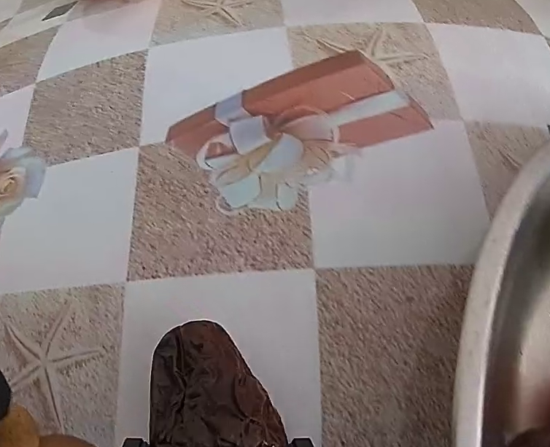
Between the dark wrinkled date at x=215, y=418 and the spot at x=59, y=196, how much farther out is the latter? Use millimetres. 79 millimetres.
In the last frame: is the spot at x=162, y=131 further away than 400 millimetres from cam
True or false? False.
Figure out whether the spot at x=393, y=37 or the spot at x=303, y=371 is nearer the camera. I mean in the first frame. The spot at x=303, y=371.
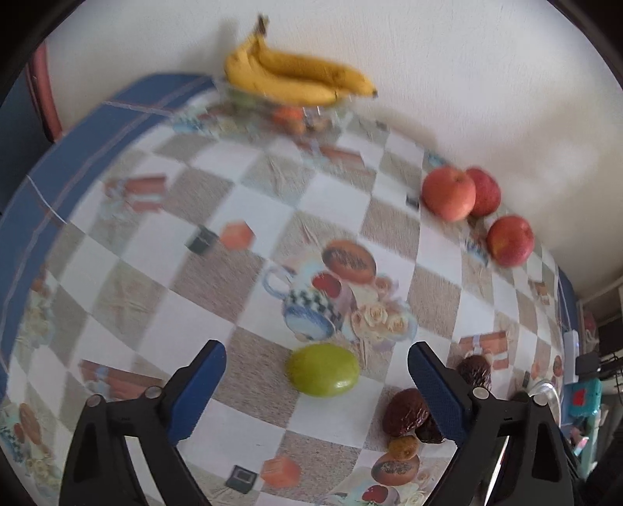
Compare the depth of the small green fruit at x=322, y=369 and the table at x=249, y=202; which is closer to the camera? The small green fruit.
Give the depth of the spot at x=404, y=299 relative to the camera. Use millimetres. 218 millimetres.
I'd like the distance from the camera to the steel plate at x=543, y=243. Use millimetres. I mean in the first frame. 132 millimetres.
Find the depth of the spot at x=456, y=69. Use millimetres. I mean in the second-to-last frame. 184 millimetres.
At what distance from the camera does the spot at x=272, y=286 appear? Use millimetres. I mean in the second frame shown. 196 millimetres.
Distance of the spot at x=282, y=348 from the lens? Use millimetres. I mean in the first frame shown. 137 millimetres.
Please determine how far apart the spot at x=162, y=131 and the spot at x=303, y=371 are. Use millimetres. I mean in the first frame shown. 115 millimetres.
